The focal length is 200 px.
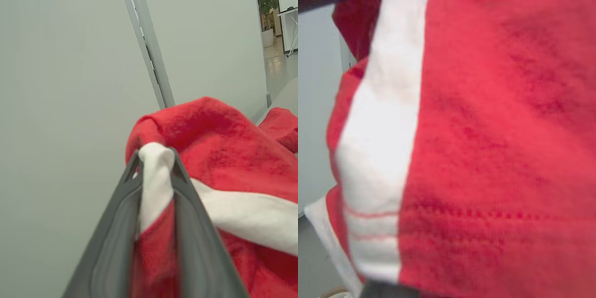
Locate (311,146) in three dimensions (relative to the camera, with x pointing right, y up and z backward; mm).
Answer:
(-412, 8, -576)

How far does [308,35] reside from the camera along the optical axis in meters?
0.462

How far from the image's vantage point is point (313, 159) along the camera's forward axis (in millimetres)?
600

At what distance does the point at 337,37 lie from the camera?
21.20 inches

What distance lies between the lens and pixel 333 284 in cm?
51.2

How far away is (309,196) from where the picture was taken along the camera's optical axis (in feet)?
2.066

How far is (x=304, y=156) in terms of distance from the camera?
566 millimetres

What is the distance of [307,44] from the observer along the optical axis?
468 millimetres

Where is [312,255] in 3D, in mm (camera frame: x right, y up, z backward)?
(-408, -325, -567)

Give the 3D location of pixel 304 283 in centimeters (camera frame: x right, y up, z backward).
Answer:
(-38.6, -36.6, -50.0)

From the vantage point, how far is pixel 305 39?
0.460 meters

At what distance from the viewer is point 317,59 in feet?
1.645
